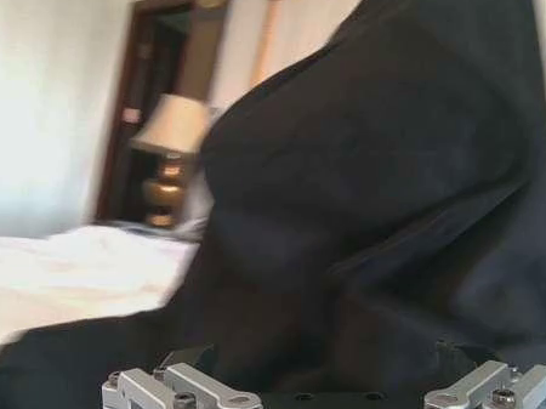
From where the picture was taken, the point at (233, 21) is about 2.88 metres away.
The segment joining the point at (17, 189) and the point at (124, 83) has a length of 1.07 metres.
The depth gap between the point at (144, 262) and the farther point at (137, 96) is 2.41 metres.
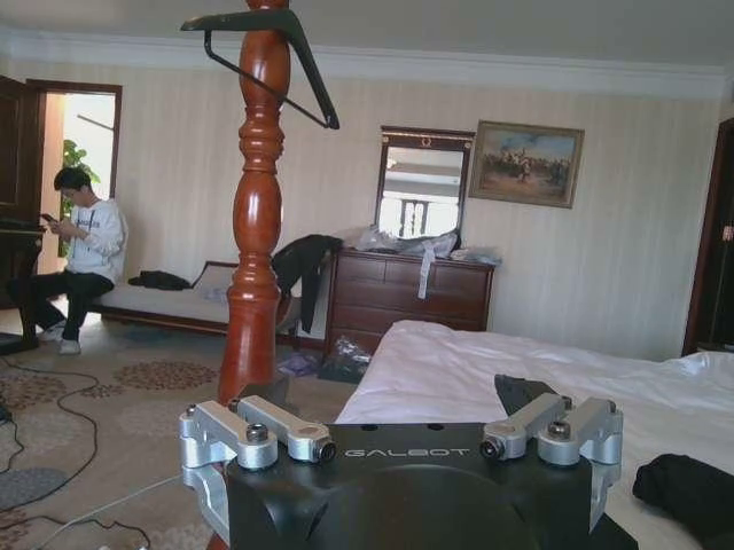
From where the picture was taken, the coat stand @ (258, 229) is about 0.73 metres away.
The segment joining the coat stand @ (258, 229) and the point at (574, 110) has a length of 3.48 metres.
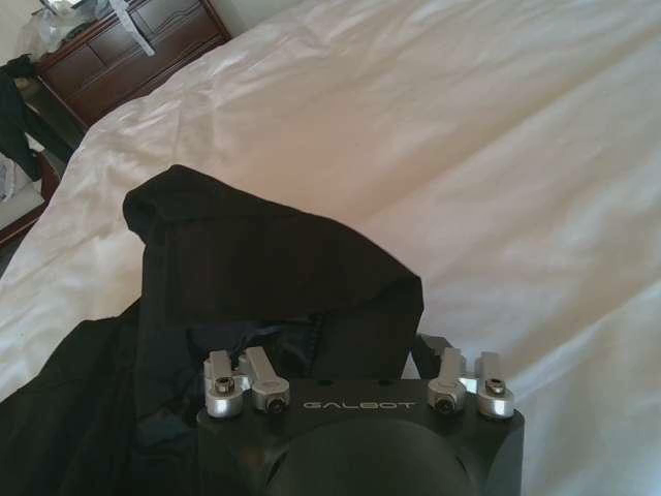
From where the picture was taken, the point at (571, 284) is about 0.25 metres away.
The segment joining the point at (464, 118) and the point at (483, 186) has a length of 0.11 metres.
